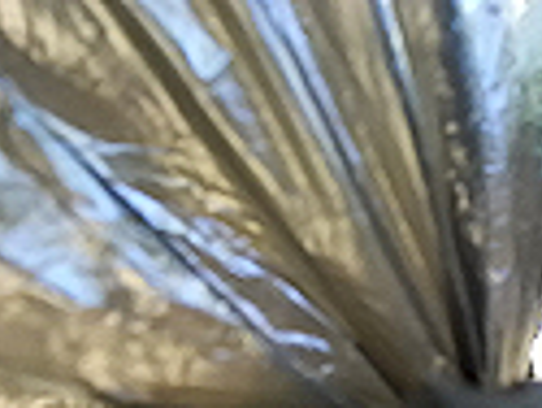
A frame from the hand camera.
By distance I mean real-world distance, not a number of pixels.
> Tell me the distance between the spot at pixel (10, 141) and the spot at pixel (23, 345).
1.6 inches
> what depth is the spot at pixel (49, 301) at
3.2 inches
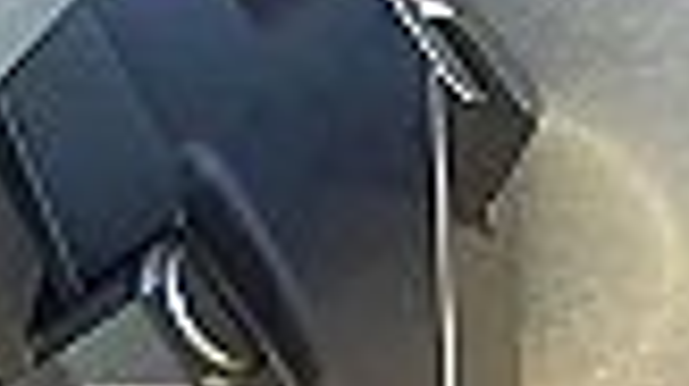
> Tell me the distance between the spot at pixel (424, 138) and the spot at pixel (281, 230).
5.4 inches
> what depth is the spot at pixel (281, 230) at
23.4 inches
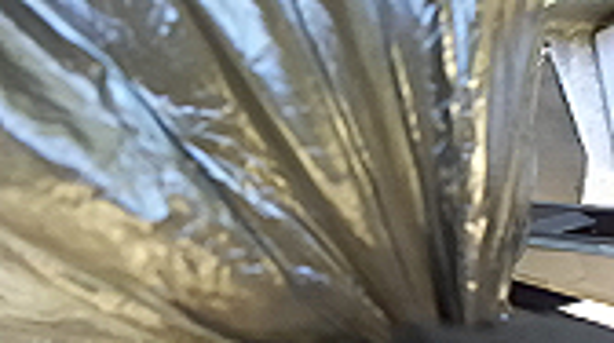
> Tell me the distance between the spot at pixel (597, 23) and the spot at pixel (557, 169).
20.9 inches
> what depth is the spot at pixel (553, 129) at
26.8 inches
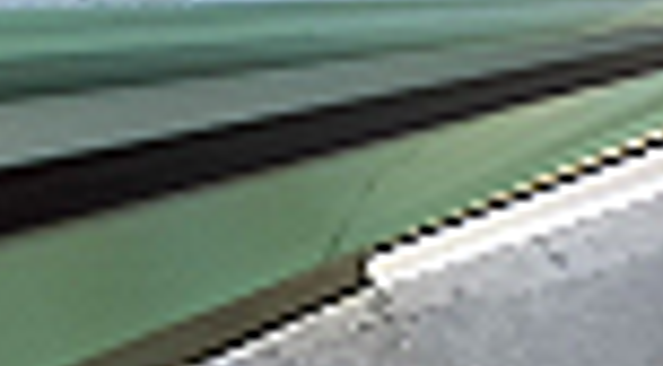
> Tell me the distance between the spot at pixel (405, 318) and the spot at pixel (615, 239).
16.5 inches
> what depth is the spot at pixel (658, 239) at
44.1 inches
